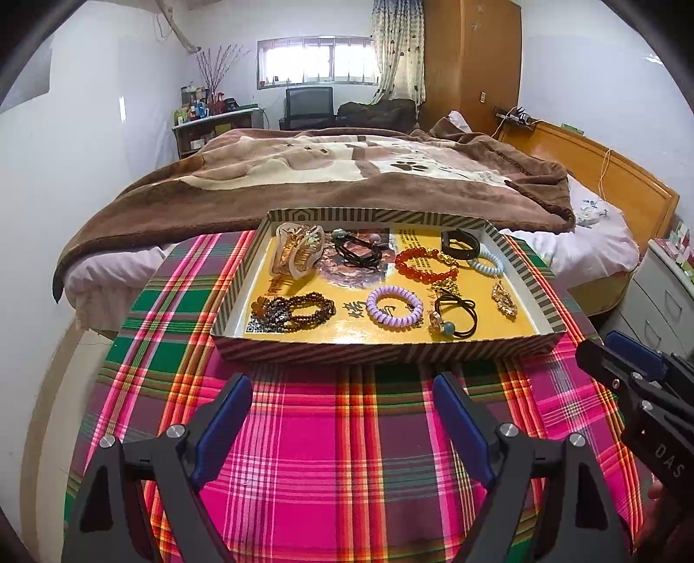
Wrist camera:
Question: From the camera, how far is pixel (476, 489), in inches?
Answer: 5.3 in

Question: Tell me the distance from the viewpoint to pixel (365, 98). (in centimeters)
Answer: 194.8 cm

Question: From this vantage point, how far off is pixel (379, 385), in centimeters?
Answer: 20.1 cm

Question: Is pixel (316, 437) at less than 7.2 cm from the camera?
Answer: No

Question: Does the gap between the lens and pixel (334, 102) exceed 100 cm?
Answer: Yes

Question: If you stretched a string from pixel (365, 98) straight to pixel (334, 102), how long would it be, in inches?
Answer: 11.6 in

